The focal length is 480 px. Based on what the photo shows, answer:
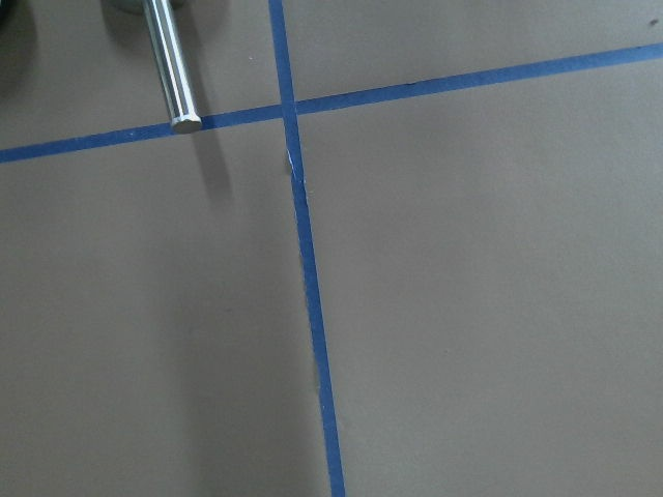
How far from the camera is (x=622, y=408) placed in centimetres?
32.5

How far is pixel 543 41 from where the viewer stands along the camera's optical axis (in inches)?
13.08

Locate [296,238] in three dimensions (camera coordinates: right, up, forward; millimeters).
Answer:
(-26, 6, 343)

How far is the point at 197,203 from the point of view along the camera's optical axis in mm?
349

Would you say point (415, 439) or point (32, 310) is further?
point (32, 310)

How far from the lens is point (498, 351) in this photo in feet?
1.088

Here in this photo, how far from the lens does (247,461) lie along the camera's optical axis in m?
0.343

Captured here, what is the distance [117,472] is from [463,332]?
10.66 inches

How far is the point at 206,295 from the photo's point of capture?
1.139 feet

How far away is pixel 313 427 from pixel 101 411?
0.515 ft

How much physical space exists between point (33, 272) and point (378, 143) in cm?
27.3

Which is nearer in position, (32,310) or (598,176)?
(598,176)

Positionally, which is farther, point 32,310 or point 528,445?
point 32,310

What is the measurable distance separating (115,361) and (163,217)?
11.1 centimetres

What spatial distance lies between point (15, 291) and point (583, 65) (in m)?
0.442

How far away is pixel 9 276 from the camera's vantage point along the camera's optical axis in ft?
1.175

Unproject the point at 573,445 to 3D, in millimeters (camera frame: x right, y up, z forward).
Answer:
(165, -136, 327)

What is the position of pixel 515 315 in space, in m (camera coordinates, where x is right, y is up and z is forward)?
(0.126, -0.047, 0.331)

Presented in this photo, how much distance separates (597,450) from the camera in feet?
1.069

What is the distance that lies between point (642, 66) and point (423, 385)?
0.876ft

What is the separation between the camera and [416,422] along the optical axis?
0.335 meters
